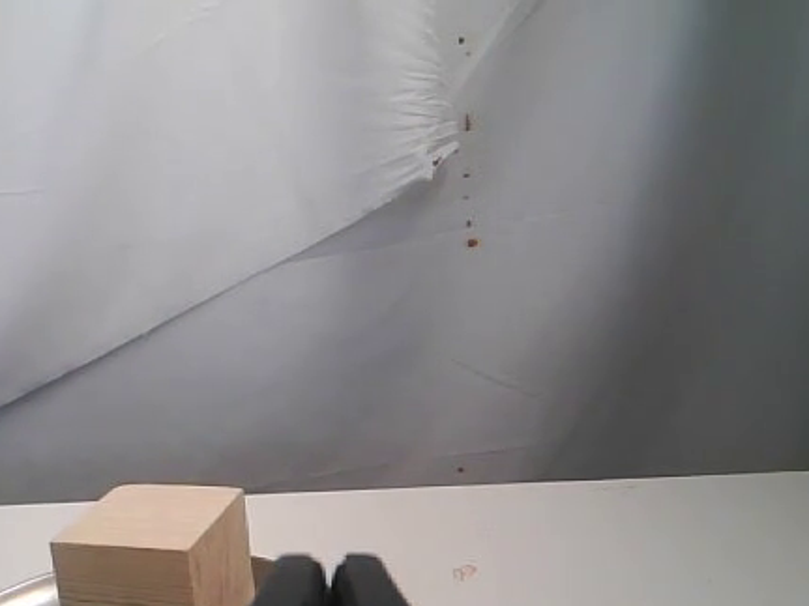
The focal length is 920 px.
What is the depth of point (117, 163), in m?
0.88
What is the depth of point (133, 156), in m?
0.88
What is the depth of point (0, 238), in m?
0.91
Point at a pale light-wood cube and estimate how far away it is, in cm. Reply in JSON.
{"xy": [152, 569], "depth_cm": 48.2}
